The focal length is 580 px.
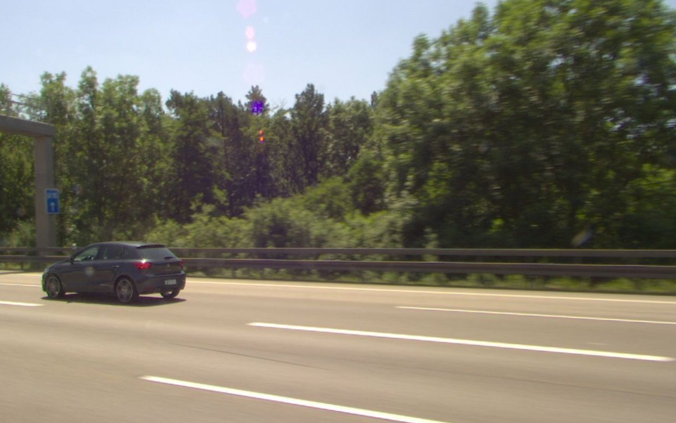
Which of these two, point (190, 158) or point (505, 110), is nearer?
point (505, 110)

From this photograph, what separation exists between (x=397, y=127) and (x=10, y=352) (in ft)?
74.8

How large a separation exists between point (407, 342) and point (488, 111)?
16693 millimetres

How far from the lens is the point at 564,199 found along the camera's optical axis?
870 inches

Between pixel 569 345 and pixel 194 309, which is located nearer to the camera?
pixel 569 345

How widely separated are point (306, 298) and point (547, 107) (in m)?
13.0

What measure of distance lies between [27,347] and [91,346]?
0.88 metres

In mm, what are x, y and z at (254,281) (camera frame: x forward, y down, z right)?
(19860, 2367, -2934)

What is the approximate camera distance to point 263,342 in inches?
325

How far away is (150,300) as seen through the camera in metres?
13.7

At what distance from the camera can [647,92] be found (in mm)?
24100

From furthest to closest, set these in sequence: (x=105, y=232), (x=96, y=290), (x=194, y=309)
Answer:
(x=105, y=232) > (x=96, y=290) > (x=194, y=309)

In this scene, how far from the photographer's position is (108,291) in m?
13.3

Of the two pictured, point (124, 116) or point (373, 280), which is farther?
point (124, 116)

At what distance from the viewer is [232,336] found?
8.70 m

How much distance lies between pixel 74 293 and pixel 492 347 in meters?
11.6

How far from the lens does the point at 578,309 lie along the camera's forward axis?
42.1 ft

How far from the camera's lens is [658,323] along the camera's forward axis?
427 inches

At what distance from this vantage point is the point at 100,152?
37604 mm

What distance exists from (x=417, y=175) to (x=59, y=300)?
15.9 m

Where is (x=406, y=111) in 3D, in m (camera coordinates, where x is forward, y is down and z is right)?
(24.83, -4.02, 2.79)

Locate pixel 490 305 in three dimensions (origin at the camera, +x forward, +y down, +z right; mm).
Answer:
(13314, 2031, 3353)

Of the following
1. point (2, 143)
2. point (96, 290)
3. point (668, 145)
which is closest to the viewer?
point (96, 290)
